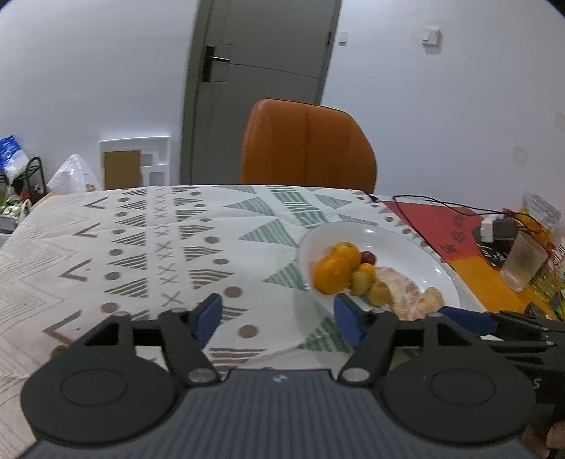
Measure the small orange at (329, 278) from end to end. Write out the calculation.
Actual size ≈ 4.0 cm
Opposite edges: (327, 294), (334, 256)
Apparent size = √((334 − 327)² + (294 − 256)²) = 39 px
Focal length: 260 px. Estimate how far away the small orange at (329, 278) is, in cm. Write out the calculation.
Depth = focal length × actual size ÷ apparent size = 260 × 4.0 ÷ 39 = 26.7 cm
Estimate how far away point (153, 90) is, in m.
1.217
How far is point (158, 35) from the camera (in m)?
1.036
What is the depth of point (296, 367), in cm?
20.1
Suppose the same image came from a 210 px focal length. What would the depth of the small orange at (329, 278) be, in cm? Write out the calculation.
Depth = focal length × actual size ÷ apparent size = 210 × 4.0 ÷ 39 = 21.5 cm
